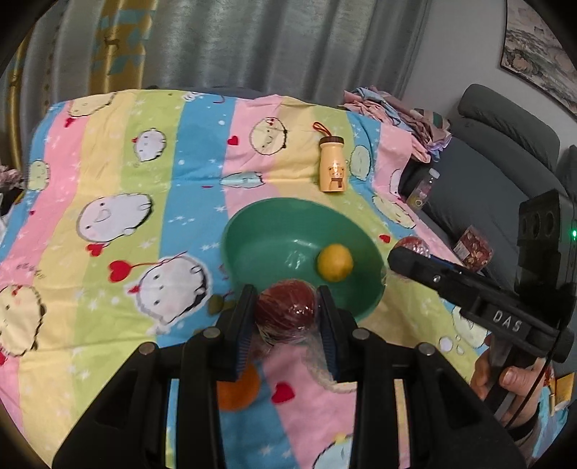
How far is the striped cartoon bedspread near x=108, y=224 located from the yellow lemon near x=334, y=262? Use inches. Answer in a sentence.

The distance separating the striped cartoon bedspread near x=108, y=224 and the yellow lemon near x=334, y=262 is roughly 15.3 inches.

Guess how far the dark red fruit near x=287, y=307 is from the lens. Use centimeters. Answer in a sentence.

The dark red fruit near x=287, y=307 is at a depth of 10.1 centimeters.

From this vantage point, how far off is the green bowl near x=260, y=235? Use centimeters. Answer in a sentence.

From the lens, the green bowl near x=260, y=235 is about 33.0 centimeters away.

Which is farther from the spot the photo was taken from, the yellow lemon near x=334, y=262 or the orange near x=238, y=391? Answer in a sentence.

Of the yellow lemon near x=334, y=262 and the orange near x=238, y=391, the one farther from the camera is the yellow lemon.

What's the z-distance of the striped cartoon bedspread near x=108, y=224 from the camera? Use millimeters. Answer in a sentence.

The z-distance from the camera to the striped cartoon bedspread near x=108, y=224 is 295 millimeters.

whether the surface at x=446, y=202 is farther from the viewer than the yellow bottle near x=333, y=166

Yes.

